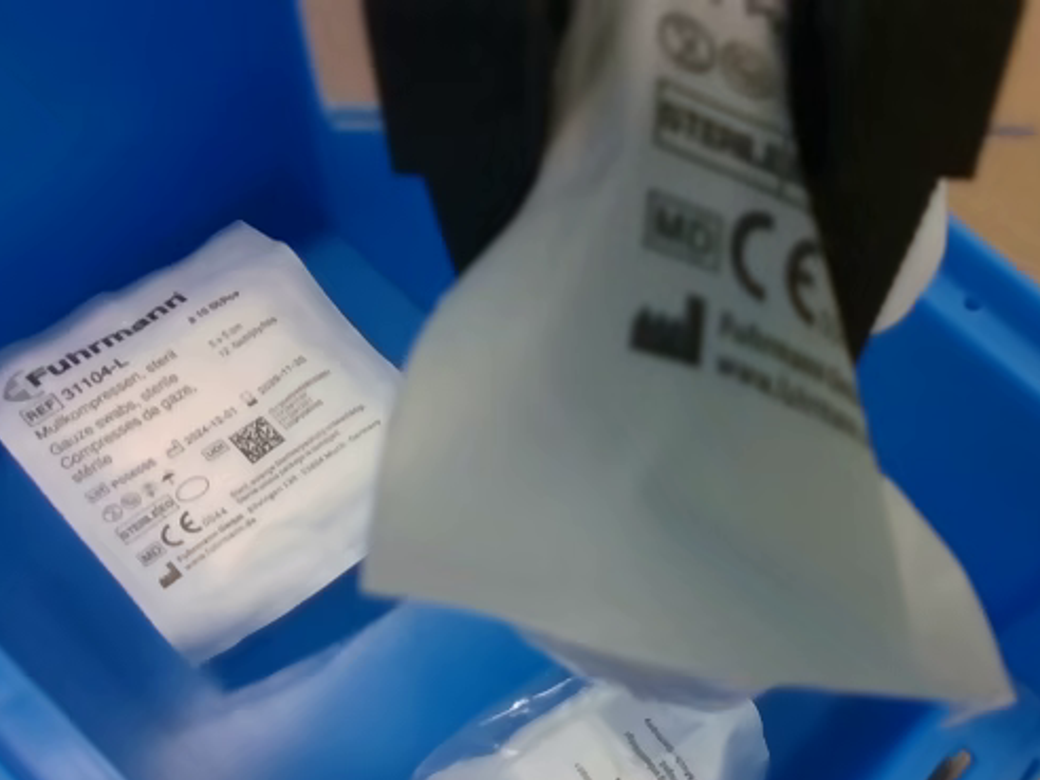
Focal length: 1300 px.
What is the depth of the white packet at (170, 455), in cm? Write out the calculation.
True size ≈ 7.0 cm
Edges: (79, 533), (339, 314)
Size in the image = sqrt((339 - 79)^2 + (533 - 314)^2) = 340 px
Distance = focal length * true size / size in the image = 1300 * 7.0 / 340 = 26.8 cm
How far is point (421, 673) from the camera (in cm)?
27.7
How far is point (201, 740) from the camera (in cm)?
26.4
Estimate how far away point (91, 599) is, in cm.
27.5
